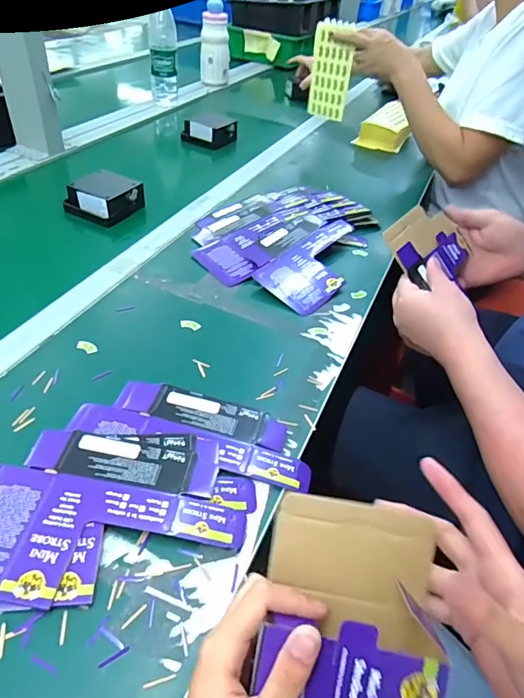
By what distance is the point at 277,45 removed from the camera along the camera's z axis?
1445 mm

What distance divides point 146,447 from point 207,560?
0.355ft

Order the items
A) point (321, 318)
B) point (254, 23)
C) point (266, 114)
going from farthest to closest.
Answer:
point (254, 23) > point (266, 114) > point (321, 318)

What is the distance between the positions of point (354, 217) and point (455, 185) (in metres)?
0.293

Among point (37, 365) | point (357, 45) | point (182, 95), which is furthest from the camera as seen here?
point (182, 95)

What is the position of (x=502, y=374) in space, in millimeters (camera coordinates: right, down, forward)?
(248, 26, 475)

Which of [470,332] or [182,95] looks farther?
[182,95]

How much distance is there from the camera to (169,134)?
44.69 inches

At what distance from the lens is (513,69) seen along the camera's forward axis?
766 mm

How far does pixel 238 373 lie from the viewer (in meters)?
0.495

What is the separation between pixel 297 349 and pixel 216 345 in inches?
3.66

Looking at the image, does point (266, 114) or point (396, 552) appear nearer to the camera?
point (396, 552)

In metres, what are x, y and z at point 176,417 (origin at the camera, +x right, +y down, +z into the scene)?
(-0.080, 0.064, 0.434)

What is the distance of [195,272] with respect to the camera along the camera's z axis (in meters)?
0.617

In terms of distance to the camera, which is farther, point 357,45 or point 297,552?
point 357,45

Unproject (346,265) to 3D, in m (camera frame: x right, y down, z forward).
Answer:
(0.121, -0.119, 0.661)

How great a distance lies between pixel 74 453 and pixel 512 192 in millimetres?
936

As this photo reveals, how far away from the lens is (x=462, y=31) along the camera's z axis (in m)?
1.007

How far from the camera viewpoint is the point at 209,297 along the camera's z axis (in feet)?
1.903

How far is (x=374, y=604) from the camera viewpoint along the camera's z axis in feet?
0.918

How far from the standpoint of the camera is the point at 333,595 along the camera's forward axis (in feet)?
0.920

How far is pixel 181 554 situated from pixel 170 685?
0.267 ft

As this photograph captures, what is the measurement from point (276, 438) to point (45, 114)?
0.718 metres
